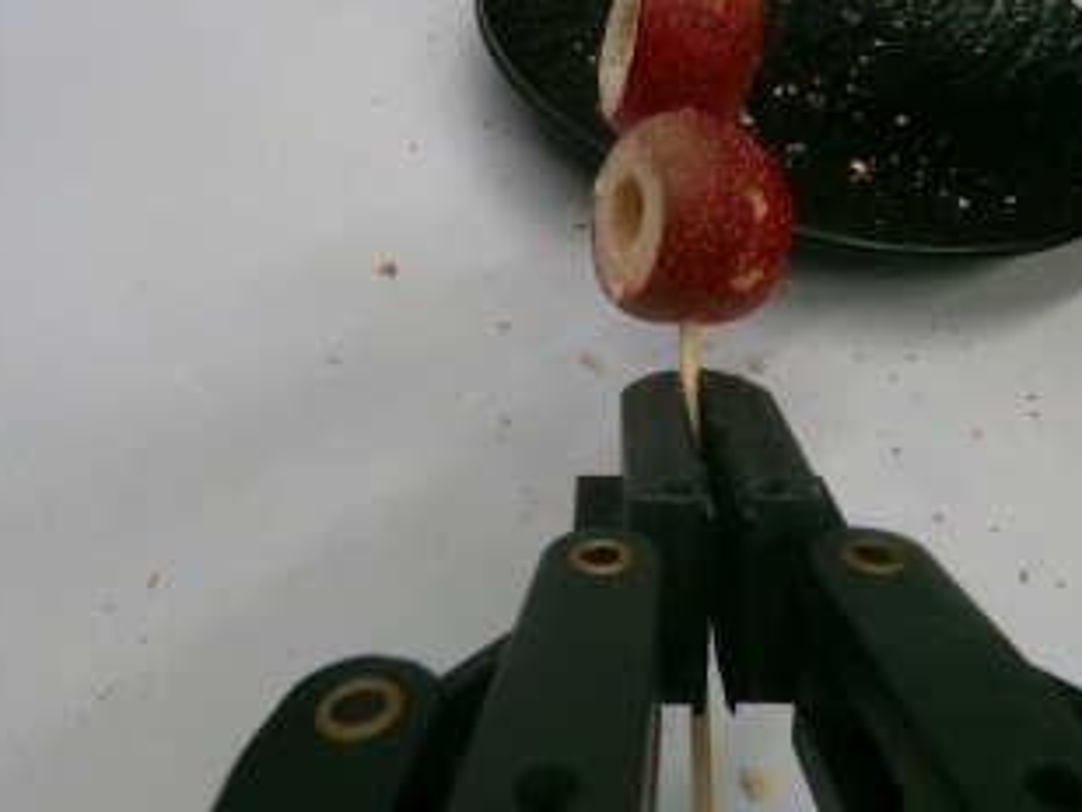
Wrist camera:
Q1. narrower than 4 cm, the fruit slices?
A1. yep

